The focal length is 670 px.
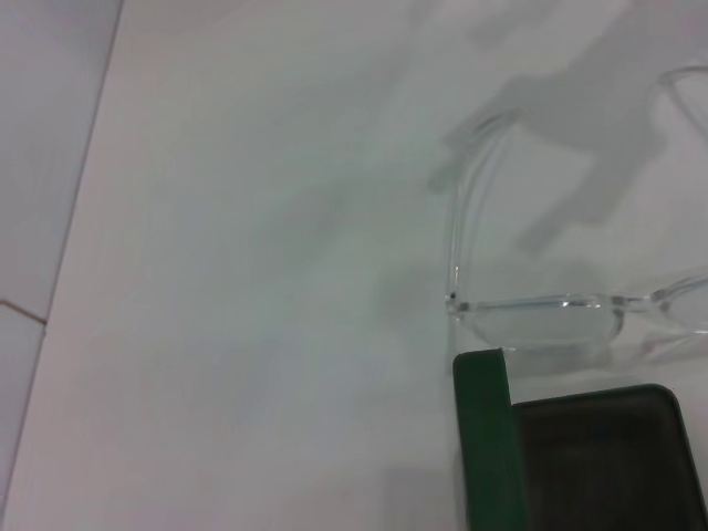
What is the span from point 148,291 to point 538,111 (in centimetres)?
26.1

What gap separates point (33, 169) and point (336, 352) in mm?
278

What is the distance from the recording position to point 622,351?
0.942 feet

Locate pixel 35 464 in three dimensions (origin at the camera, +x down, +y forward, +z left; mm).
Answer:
(117, 406, 185)

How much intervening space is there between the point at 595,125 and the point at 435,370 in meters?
0.151

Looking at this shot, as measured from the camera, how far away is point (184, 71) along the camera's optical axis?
54.0 centimetres

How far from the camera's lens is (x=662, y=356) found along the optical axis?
0.279m

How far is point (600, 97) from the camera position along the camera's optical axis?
13.93 inches

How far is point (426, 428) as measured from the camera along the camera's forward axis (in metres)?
0.310

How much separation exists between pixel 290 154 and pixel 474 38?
0.442 feet

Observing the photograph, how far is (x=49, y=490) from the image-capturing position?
39.3 centimetres

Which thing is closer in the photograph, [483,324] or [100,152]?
[483,324]

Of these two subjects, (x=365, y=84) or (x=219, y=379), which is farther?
(x=365, y=84)

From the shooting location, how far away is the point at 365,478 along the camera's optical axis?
0.311m

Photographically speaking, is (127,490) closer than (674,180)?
No

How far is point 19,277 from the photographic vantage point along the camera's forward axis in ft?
1.470

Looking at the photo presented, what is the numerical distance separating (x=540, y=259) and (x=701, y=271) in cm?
6.8

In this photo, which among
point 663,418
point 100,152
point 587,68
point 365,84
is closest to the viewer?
point 663,418

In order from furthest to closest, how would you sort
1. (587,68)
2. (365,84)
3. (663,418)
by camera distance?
(365,84)
(587,68)
(663,418)

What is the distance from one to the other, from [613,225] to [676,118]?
64 mm

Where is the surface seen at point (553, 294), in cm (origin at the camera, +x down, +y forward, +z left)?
(1.2, 31.3, -9.6)

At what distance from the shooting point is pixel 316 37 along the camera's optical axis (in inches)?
19.14

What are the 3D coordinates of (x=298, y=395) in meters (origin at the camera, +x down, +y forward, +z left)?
(0.066, 0.349, 0.025)
